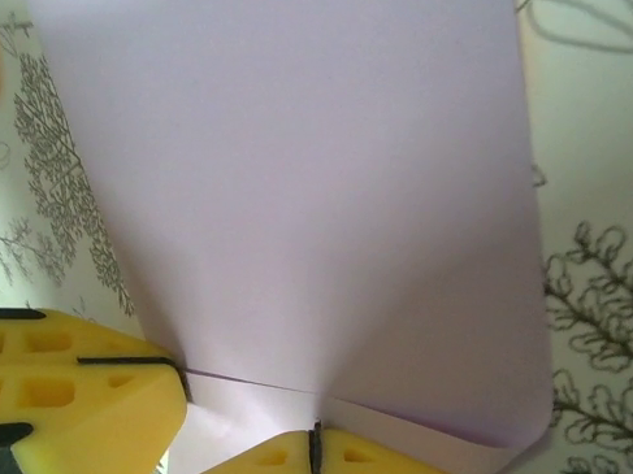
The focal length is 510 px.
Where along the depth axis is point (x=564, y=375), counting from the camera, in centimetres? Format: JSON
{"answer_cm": 6.0}
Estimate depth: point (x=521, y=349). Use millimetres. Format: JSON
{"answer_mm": 63}
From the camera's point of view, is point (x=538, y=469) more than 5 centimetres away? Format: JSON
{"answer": true}
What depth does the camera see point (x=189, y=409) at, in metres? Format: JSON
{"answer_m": 0.123}
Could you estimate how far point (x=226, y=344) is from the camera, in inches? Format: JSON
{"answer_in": 4.1}
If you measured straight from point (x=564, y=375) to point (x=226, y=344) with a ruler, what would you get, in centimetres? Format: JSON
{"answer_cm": 6.6}
